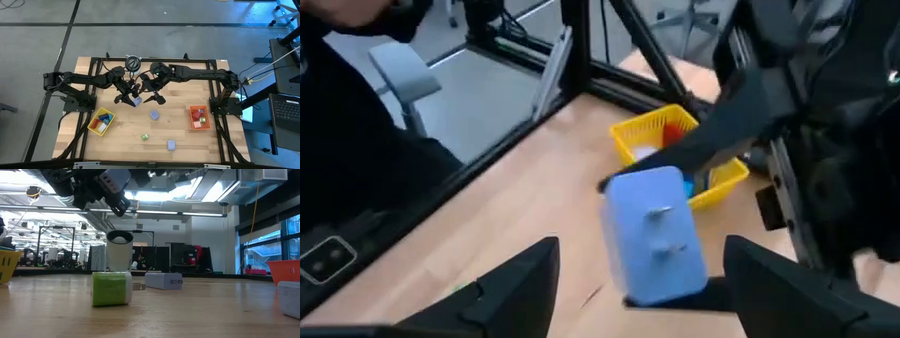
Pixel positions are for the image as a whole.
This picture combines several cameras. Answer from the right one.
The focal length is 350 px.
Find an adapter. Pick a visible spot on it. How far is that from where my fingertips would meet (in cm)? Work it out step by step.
Where the fingertips would meet: at (647, 252), depth ≈ 10.9 cm
Adapter: at (655, 234), depth ≈ 11.8 cm
Forward = object depth - fingertip depth = 11.8 - 10.9 = 0.9 cm
Right of the fingertips ≈ 0.4 cm
Down from the fingertips ≈ -0.4 cm
Distance = √(forward² + right² + down²) = √(0.9² + 0.4² + (-0.4)²) = 1.1 cm
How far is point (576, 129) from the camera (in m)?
0.546
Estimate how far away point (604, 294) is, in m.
0.374
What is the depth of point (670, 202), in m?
0.121
